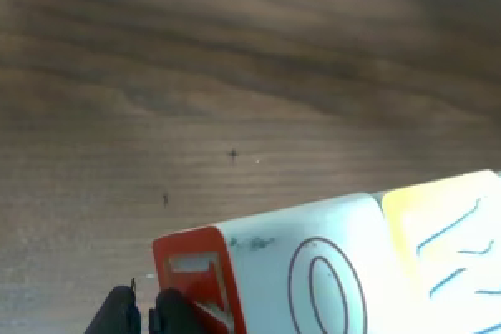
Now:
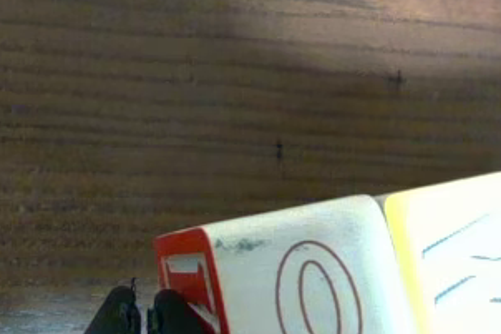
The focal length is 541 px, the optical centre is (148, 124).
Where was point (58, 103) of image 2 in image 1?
[39, 182]
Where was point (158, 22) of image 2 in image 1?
[90, 135]
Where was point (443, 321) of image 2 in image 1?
moved
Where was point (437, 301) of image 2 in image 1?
moved
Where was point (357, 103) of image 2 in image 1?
[209, 169]
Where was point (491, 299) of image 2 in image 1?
moved
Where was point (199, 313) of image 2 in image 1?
on the gripper
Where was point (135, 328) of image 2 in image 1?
on the gripper
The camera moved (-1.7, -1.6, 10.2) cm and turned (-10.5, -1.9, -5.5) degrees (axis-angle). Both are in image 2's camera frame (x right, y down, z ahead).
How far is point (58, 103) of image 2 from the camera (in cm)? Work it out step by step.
In image 1: (39, 182)
Lens distortion: small
Corrected for the turn = (39, 182) rotated by (10.5, 1.9, 5.5) degrees = (57, 73)
Disparity in y = 73 - 103 = -30 px
Pixels from centre = 73 - 124 = -51 px
Depth = (focal length * move down - pixels from centre * move ahead) / disparity = (541 * (-1.6) - (-51) * 10.2) / (-30) = (-865.6 - (-520.2)) / (-30) = -345.4 / (-30) = 11.5 cm
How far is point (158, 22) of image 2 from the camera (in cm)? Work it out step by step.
In image 1: (90, 135)
Lens distortion: small
Corrected for the turn = (90, 135) rotated by (10.5, 1.9, 5.5) degrees = (111, 30)
Disparity in x = 111 - 158 = -47 px
Pixels from centre = 111 - 148 = -37 px
Depth = (focal length * move right - pixels from centre * move ahead) / disparity = (541 * (-1.7) - (-37) * 10.2) / (-47) = (-919.7 - (-377.4)) / (-47) = -542.3 / (-47) = 11.5 cm
